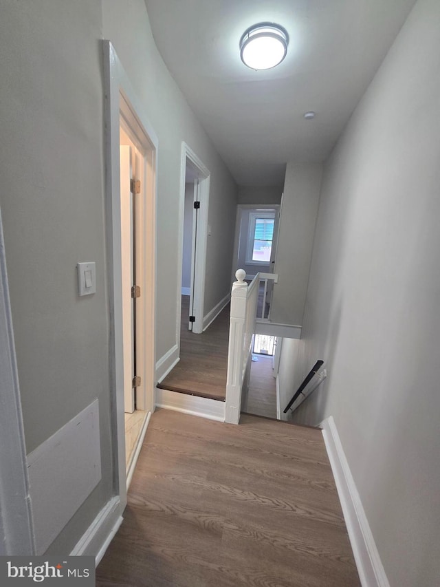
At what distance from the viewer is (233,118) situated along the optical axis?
2262mm

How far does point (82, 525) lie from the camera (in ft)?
3.03

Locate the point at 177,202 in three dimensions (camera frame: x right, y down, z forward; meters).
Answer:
(-0.39, -0.83, 2.02)

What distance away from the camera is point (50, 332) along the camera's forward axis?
702mm

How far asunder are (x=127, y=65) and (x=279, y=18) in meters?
0.90

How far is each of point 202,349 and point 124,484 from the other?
1597 mm

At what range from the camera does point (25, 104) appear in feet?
1.85

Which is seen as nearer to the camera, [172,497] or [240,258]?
[172,497]

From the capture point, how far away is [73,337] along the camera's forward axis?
31.3 inches

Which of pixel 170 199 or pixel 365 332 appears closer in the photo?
pixel 365 332

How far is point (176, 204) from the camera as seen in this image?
201 centimetres

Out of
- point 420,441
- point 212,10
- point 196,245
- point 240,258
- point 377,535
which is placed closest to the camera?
point 420,441

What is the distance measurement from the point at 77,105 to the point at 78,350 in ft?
2.74

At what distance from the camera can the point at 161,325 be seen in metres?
1.99

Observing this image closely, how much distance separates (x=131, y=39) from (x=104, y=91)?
24.1 inches

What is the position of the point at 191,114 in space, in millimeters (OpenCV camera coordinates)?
(-278, -1742, 2156)

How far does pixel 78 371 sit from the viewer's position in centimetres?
83

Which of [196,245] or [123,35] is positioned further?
[196,245]

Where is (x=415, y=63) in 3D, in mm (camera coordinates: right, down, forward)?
(974, -1143, 1102)

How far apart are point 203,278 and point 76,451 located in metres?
2.30

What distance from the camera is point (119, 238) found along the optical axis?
1.00 meters

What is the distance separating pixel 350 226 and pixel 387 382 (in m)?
1.25

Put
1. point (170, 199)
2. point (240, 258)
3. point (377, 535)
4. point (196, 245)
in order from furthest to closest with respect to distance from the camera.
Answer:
point (240, 258), point (196, 245), point (170, 199), point (377, 535)
